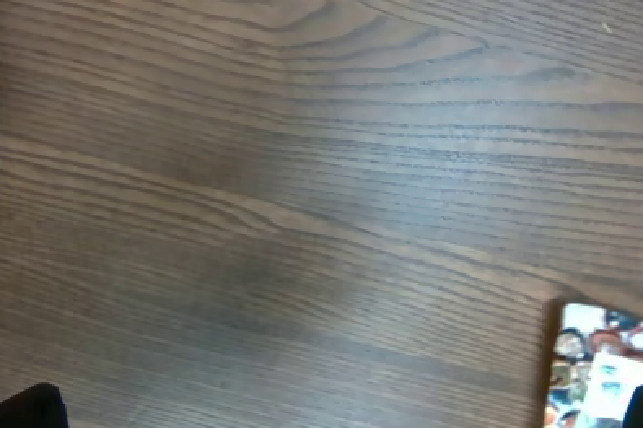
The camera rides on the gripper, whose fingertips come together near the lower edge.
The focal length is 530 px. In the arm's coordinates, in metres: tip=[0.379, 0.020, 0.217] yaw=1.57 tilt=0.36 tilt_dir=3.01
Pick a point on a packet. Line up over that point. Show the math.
Packet: pixel (621, 352)
Where the gripper would land: (316, 249)
Gap right in the picture ≈ 0.194 m
Gap up in the picture ≈ -0.066 m
Picture right, in the arm's axes = (cos(yaw), sin(yaw)) = (cos(1.57), sin(1.57)) = (0.001, 1.000)
Picture up, in the arm's axes = (-sin(yaw), cos(yaw)) = (-1.000, 0.001)
Move = gap right × picture right + gap up × picture up = 0.194 × (0.001, 1.000) + (-0.066) × (-1.000, 0.001) = (0.066, 0.194) m
Goal = tip + move = (0.379, 0.020) + (0.066, 0.194) = (0.445, 0.214) m
Distance to move = √(0.066² + 0.194²) = 0.205 m
Lined up already (within 0.02 m)? 0.205 ≥ 0.02, so no
